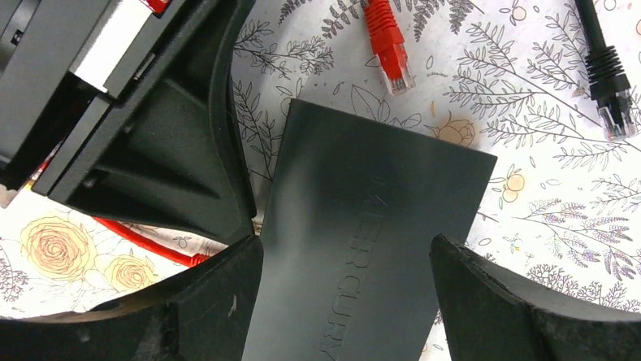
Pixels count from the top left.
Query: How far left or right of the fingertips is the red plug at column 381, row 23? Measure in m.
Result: Right 0.016 metres.
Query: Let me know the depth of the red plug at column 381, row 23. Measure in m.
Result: ~0.161 metres.
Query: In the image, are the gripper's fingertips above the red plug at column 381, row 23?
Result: No.
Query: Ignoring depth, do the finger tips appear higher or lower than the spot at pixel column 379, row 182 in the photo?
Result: Lower.
